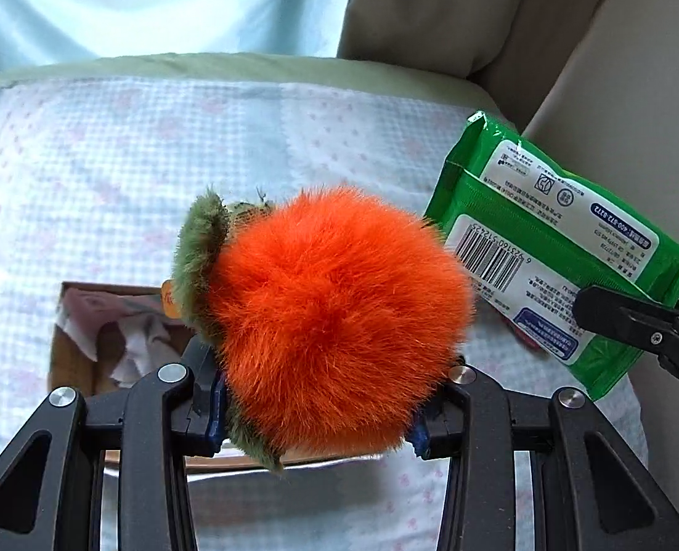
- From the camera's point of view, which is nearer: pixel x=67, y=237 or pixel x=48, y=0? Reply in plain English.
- That's pixel x=67, y=237.
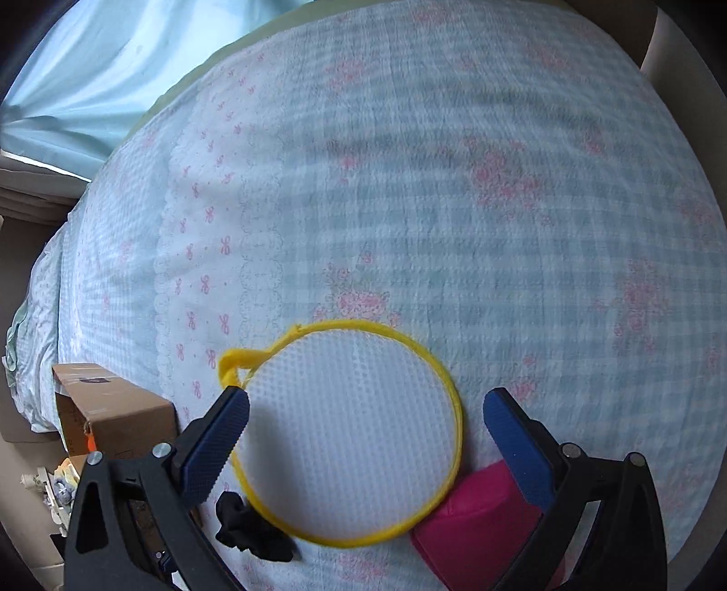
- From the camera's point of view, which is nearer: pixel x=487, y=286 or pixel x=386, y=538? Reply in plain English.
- That's pixel x=386, y=538.
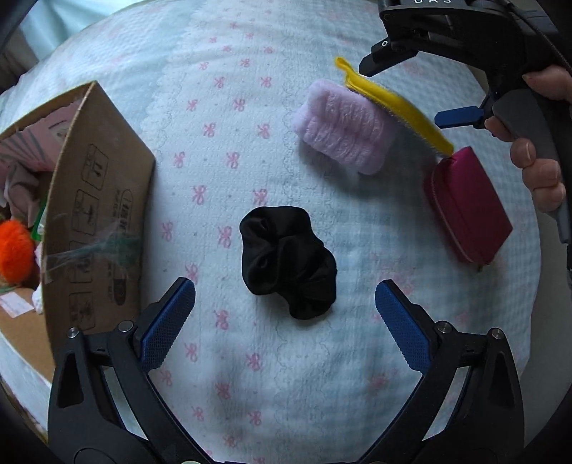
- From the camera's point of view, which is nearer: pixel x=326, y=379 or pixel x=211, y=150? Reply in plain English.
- That's pixel x=326, y=379.
